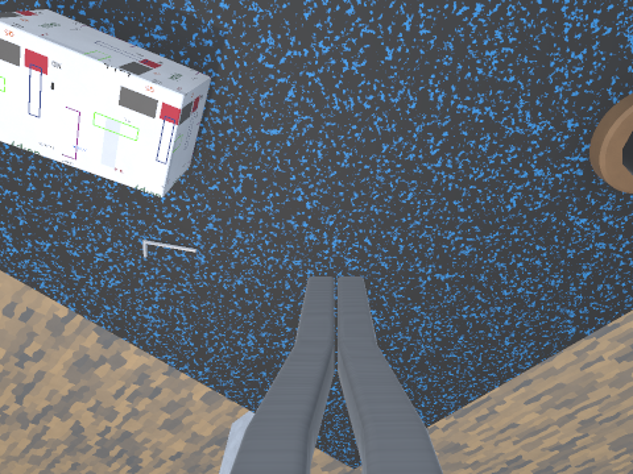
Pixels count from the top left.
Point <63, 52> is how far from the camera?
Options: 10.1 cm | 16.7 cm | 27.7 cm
27.7 cm
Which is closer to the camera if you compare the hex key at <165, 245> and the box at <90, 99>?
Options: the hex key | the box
the box
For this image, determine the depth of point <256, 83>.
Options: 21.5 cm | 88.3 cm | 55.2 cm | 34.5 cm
34.5 cm
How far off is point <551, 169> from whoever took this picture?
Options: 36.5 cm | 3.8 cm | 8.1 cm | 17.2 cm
36.5 cm
